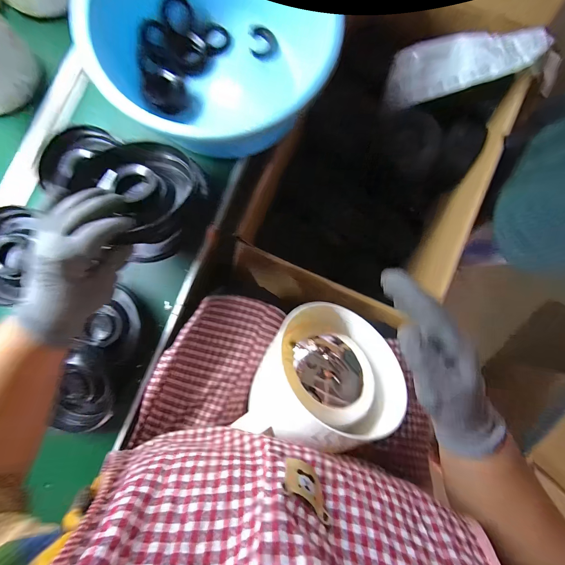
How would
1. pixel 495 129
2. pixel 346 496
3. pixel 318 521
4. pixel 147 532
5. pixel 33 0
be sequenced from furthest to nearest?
pixel 495 129 > pixel 33 0 > pixel 346 496 > pixel 318 521 > pixel 147 532

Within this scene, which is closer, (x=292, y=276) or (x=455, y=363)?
(x=455, y=363)

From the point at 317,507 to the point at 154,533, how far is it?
11.1cm

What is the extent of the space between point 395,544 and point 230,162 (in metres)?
0.549

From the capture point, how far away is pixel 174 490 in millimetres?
195

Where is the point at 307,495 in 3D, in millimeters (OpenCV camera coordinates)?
(18, 158, 195)

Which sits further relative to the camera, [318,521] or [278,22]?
[278,22]

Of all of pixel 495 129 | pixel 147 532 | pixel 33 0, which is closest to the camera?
pixel 147 532

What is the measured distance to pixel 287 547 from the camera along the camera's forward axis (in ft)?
0.504

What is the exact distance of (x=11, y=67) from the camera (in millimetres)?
487

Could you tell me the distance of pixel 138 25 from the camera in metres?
0.456

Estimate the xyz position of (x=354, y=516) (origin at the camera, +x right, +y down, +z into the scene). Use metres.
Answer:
(0.055, 0.179, 0.201)

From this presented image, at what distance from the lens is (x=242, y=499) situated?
19.2cm

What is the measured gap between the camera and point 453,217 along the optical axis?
59.2 centimetres

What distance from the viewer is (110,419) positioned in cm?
42.4

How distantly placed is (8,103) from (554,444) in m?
1.986

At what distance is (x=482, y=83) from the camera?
58.6 centimetres

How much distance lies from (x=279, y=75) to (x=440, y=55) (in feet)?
1.229

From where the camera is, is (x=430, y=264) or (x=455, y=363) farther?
(x=430, y=264)

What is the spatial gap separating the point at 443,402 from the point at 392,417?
11.2cm

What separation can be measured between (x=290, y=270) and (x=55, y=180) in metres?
0.447

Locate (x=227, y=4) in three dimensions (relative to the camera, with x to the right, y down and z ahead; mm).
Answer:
(-106, -530, 523)

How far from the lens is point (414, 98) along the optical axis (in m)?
0.627
